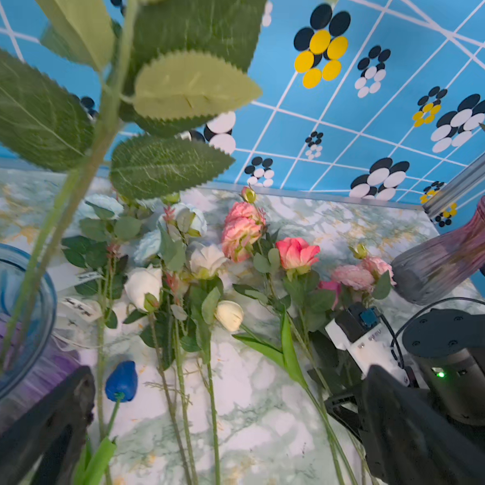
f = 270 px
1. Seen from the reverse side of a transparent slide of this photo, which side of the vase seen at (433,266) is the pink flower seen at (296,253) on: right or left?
right
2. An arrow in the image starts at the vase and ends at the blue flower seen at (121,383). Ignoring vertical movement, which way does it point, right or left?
left
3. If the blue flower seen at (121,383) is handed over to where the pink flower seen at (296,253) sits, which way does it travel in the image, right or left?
right
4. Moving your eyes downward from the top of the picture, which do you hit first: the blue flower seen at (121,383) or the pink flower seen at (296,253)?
the pink flower
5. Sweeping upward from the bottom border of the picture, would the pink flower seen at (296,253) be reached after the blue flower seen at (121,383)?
yes
